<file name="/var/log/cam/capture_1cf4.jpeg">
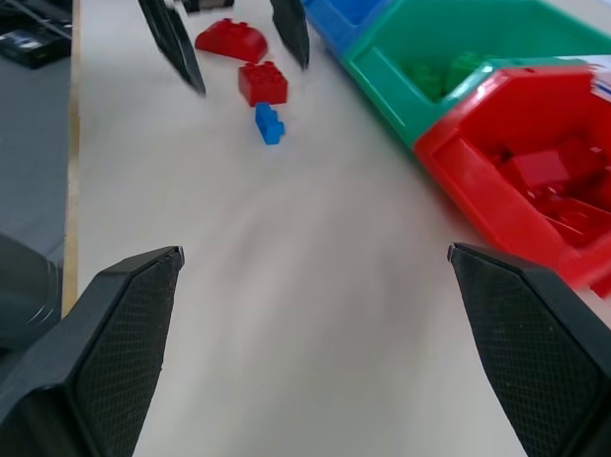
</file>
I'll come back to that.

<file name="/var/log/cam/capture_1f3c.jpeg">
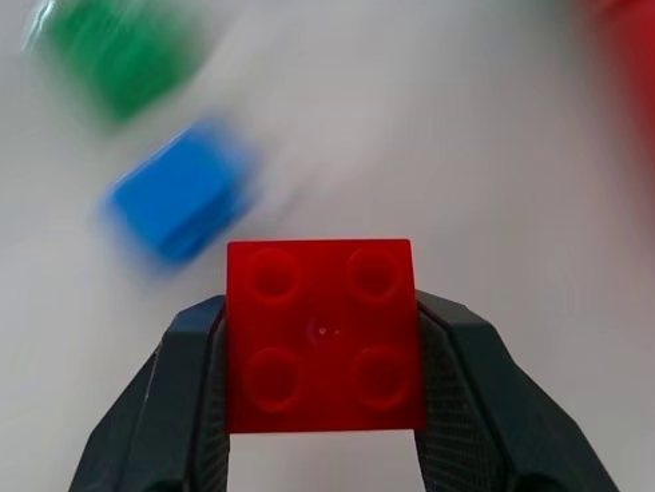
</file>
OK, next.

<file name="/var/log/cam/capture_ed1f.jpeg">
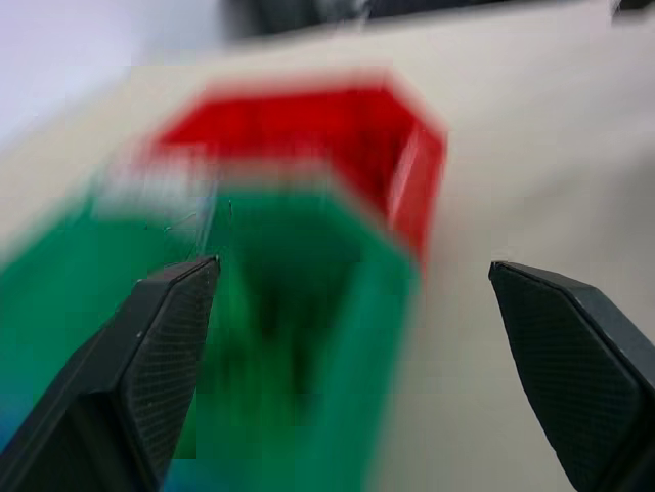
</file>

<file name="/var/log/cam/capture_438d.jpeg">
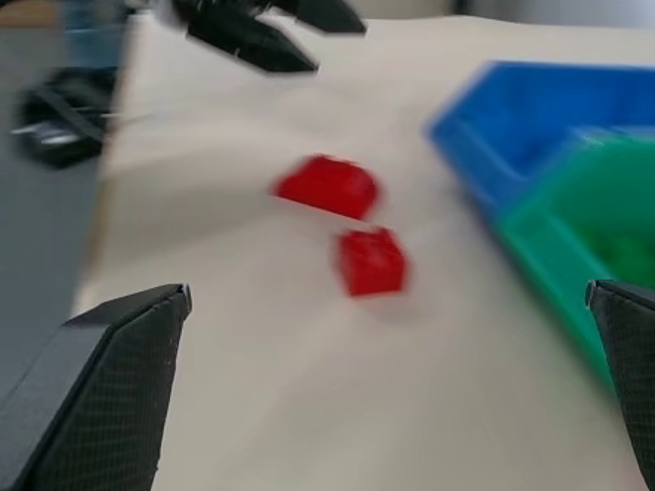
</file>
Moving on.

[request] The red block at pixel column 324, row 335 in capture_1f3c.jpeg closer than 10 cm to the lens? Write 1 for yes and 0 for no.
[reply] 1
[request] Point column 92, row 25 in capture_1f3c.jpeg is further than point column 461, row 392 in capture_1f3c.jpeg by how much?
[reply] 9.4 cm
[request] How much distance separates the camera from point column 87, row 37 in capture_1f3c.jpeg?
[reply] 16.0 cm
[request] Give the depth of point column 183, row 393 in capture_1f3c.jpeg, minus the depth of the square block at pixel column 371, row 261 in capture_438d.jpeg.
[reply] -22.2 cm
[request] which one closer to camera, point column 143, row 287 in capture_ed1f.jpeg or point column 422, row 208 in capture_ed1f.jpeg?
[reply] point column 143, row 287 in capture_ed1f.jpeg
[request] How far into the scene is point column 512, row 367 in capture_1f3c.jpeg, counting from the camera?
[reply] 7.0 cm
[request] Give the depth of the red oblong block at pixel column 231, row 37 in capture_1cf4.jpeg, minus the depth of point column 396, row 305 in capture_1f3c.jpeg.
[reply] 25.8 cm
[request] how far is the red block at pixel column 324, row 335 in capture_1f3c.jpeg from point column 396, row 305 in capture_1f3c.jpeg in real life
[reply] 1.3 cm
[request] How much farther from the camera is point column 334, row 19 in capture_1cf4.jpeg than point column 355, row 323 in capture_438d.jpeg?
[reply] 6.5 cm
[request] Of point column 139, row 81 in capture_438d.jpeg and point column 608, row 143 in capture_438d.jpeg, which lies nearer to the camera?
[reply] point column 608, row 143 in capture_438d.jpeg
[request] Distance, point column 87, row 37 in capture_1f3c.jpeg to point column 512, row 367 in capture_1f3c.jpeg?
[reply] 15.5 cm
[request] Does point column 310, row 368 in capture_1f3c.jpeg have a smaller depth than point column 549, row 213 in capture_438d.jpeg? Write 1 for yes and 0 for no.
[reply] 1
